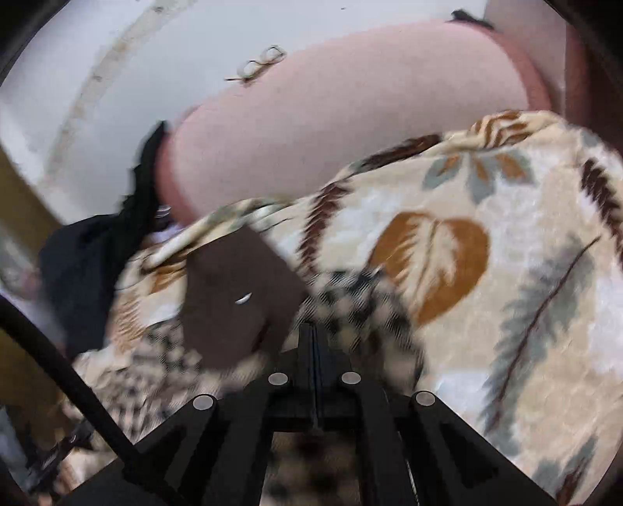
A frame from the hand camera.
Looking at the spot at pixel x=312, y=403 and the spot at pixel x=305, y=139, the one further back is the spot at pixel x=305, y=139.
The spot at pixel x=179, y=402 appears at a camera distance of 19.4 centimeters.
The spot at pixel x=474, y=96 sits 21.4 centimeters from the camera.
